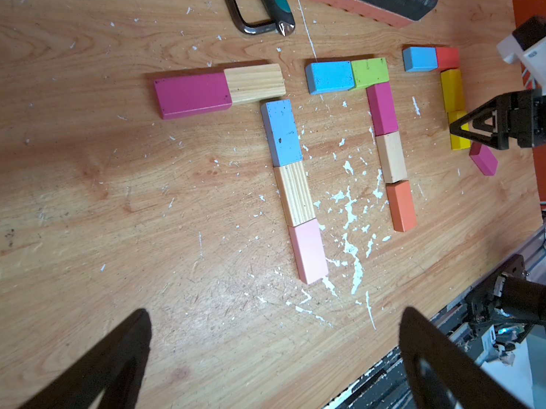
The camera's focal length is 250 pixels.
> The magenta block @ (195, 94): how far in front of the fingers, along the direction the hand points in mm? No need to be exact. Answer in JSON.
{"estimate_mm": 158}
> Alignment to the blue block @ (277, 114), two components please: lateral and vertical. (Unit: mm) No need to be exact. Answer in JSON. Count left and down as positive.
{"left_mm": -3, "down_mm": -31}
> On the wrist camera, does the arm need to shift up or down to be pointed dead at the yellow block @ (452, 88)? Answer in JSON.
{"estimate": "up"}
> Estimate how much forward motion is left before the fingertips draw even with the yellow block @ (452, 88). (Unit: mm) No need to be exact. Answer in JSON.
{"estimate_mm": 346}
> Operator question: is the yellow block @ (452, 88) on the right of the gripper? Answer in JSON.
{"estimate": true}
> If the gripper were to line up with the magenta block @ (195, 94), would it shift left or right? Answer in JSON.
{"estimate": "left"}
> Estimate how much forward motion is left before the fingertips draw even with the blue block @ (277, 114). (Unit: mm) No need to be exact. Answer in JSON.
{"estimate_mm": 186}
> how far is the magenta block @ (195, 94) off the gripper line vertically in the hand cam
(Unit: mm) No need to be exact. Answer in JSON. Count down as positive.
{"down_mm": -54}
